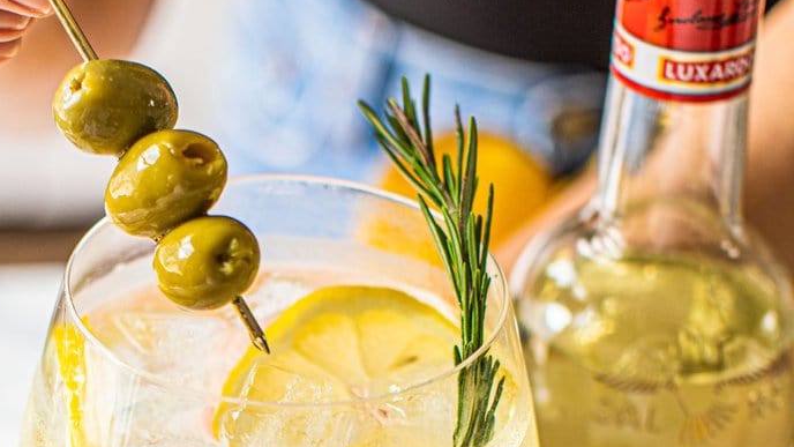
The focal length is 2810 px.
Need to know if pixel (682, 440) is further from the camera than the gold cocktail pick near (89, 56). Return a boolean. true
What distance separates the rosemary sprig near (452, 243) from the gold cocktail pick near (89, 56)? 3.0 inches
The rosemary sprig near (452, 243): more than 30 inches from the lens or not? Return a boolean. false
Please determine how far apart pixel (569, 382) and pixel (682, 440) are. 1.1 inches
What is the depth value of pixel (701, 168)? 22.9 inches
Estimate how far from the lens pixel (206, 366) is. 21.7 inches
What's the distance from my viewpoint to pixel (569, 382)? 23.5 inches
